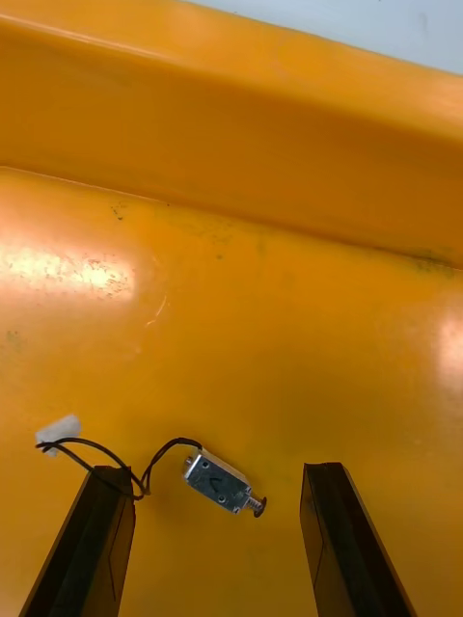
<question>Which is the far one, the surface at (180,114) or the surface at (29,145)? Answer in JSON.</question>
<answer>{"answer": "surface at (29,145)"}</answer>
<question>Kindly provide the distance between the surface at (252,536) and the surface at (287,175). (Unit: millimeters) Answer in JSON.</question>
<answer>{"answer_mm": 118}</answer>
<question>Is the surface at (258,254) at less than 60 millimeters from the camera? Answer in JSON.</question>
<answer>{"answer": false}</answer>
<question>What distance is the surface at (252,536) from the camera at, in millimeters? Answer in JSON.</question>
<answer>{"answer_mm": 128}</answer>
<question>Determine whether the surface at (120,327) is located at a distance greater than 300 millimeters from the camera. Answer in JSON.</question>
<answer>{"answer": false}</answer>
